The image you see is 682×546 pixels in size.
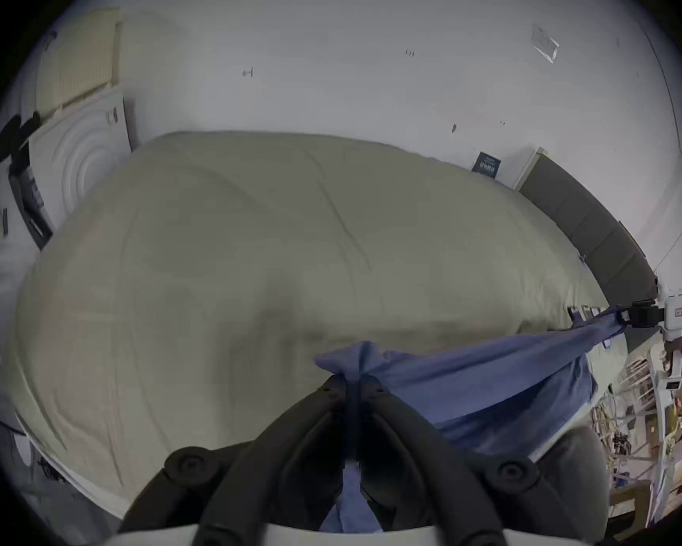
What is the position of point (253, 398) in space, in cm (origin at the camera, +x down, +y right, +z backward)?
(13.0, -9.3, -19.9)

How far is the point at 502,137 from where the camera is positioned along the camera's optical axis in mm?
864

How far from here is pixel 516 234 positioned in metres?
0.58

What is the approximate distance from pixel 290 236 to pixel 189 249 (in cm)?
16.8

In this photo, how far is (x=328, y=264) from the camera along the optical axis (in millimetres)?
336

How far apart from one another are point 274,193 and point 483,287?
0.46 meters

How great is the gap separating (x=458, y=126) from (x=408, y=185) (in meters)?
0.65

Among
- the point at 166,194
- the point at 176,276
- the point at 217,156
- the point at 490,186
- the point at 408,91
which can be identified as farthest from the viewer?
the point at 490,186

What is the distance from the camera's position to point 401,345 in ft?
0.88

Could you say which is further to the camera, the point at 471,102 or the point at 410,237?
the point at 471,102

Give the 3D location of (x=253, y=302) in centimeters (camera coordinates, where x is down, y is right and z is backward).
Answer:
(3.7, -11.3, -27.1)

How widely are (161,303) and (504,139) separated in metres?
1.52

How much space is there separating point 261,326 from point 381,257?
21.8 centimetres

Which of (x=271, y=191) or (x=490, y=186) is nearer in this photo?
(x=271, y=191)

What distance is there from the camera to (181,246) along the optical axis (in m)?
0.30

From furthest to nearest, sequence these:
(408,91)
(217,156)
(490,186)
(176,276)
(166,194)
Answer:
(490,186) → (408,91) → (217,156) → (166,194) → (176,276)

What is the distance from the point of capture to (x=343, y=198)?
1.541ft

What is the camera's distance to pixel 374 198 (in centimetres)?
49.7

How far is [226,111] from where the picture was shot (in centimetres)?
73.2

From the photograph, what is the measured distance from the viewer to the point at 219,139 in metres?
0.67

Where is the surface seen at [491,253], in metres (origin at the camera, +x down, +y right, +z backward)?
(-0.052, 0.366, -0.463)

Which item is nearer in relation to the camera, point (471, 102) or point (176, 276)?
point (176, 276)

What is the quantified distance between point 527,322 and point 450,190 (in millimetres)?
502
